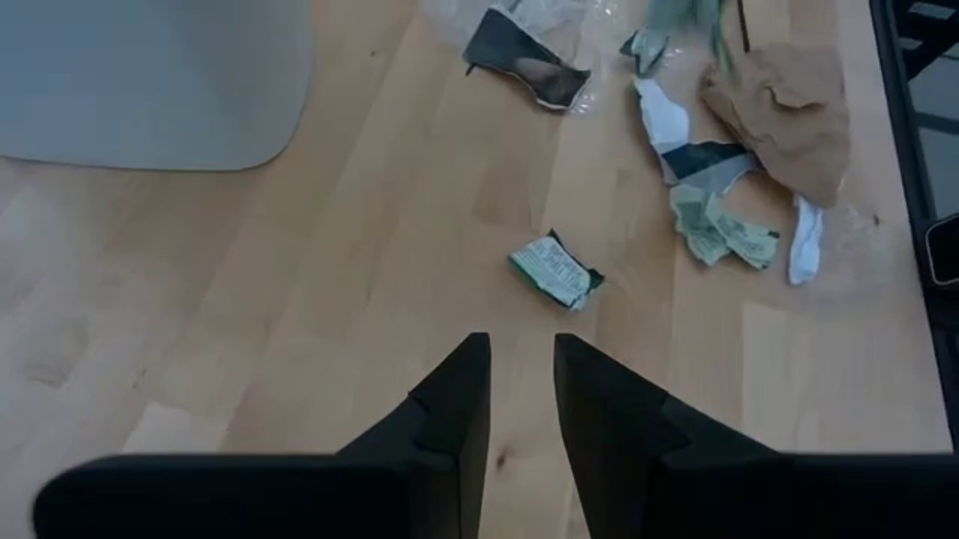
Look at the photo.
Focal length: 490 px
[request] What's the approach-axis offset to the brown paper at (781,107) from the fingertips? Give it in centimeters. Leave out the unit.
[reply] 28.0
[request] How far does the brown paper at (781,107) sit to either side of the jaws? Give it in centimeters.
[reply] 20.9 to the right
